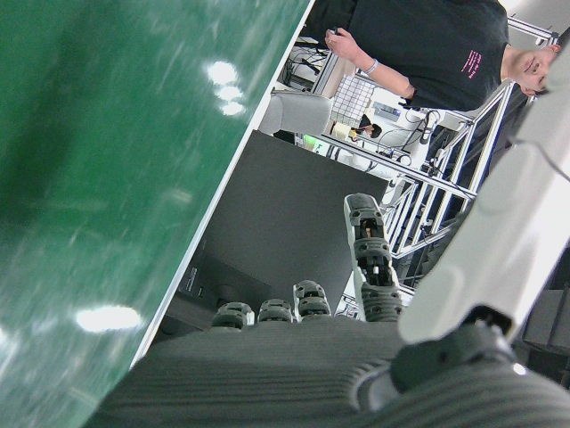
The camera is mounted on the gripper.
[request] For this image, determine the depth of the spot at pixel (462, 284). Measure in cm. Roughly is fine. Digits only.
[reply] 7
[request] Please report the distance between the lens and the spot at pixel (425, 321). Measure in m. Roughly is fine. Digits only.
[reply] 0.07
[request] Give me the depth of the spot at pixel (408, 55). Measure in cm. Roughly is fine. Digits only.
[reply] 153
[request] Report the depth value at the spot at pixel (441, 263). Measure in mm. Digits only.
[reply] 76
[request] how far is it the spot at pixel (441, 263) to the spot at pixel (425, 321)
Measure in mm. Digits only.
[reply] 11
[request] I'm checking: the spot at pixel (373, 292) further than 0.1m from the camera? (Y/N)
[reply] Y
